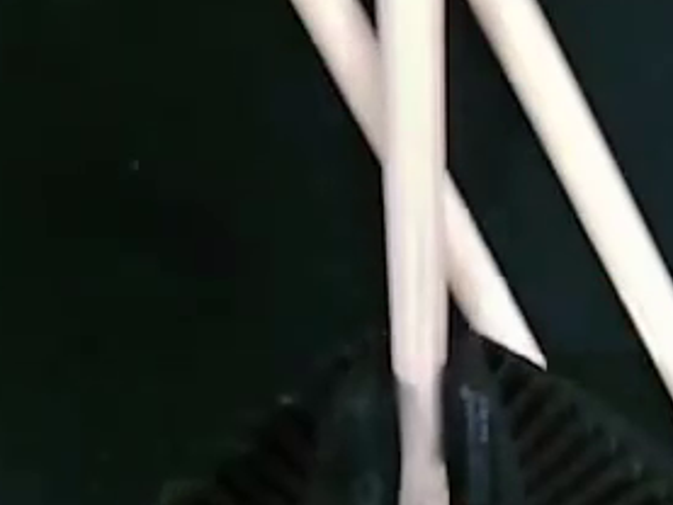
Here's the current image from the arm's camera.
The spot at pixel <166, 3> sits 12cm from the camera.
Looking through the camera, the spot at pixel <406, 338> is about 13cm away.
distance from the spot at pixel <375, 144> to the spot at pixel <406, 338> is roughly 2cm
The distance between the lens and the spot at pixel <509, 474> is 11cm.
